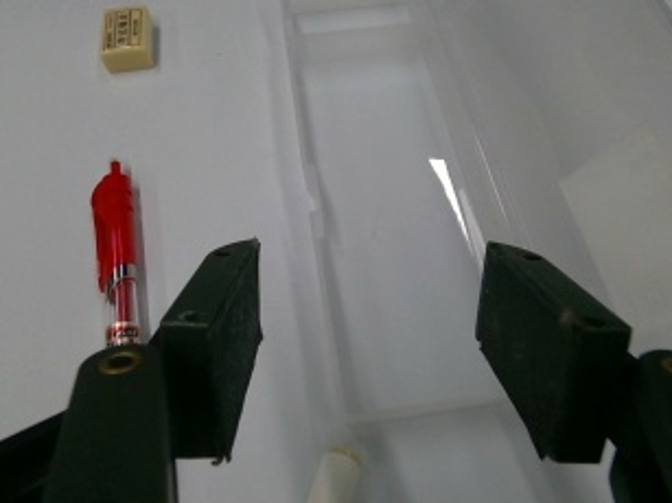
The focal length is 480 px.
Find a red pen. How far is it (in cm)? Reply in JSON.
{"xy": [112, 195], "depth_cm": 19.2}
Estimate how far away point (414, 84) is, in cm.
23.1
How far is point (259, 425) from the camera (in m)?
0.16
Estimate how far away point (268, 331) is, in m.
0.18
